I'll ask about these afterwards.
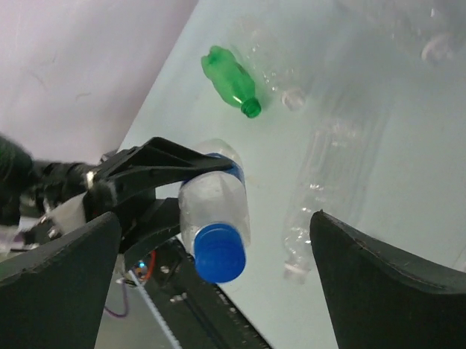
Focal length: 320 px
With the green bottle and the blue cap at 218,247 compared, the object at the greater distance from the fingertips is the green bottle.
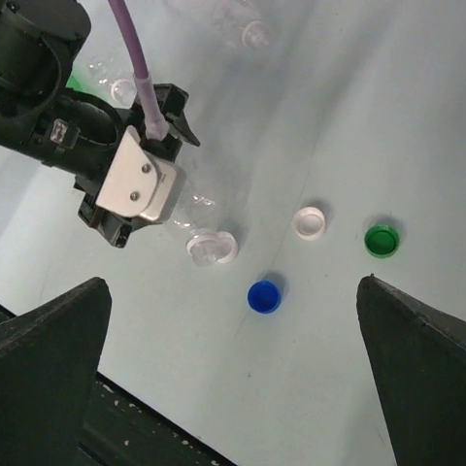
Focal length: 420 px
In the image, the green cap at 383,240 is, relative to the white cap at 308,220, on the right.
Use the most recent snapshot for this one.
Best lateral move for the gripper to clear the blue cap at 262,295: left.
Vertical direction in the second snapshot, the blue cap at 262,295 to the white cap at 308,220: up.
